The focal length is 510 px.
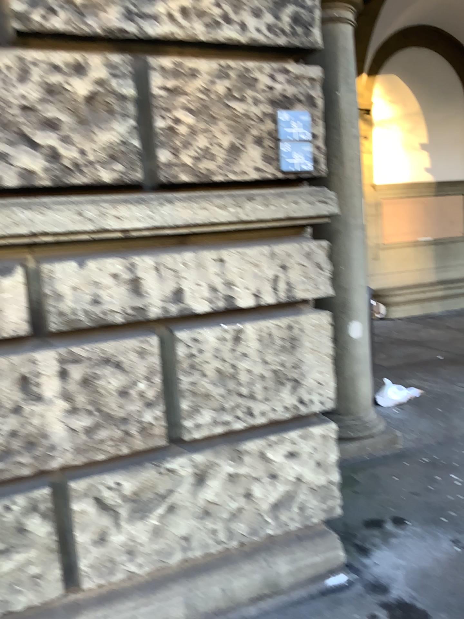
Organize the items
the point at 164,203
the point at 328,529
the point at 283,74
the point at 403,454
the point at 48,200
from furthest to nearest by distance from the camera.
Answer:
the point at 403,454, the point at 328,529, the point at 283,74, the point at 164,203, the point at 48,200

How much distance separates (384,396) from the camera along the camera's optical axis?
4.84m

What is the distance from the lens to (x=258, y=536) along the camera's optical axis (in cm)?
222

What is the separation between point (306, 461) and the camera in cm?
225

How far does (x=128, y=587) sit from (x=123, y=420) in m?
0.71

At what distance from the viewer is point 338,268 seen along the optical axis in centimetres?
349

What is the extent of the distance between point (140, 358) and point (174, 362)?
14 centimetres

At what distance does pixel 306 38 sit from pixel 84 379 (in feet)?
5.33

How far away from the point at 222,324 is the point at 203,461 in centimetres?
57

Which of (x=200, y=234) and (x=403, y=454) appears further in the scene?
(x=403, y=454)

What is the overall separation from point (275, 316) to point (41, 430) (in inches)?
40.2

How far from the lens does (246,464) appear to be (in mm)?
2158

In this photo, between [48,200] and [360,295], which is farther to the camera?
[360,295]

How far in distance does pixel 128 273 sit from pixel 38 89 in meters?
0.69

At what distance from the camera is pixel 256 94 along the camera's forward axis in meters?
2.02

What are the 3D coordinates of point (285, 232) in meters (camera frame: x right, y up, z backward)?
(0.23, 0.30, -2.17)

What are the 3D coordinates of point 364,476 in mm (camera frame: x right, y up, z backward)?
(861, -1116, -3289)

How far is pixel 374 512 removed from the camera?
9.40ft

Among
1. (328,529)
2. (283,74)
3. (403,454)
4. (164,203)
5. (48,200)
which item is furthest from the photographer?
(403,454)

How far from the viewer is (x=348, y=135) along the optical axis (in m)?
3.38

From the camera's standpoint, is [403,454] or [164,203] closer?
[164,203]

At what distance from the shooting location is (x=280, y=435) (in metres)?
2.21

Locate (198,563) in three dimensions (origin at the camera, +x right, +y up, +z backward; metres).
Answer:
(-0.14, -1.10, -2.16)
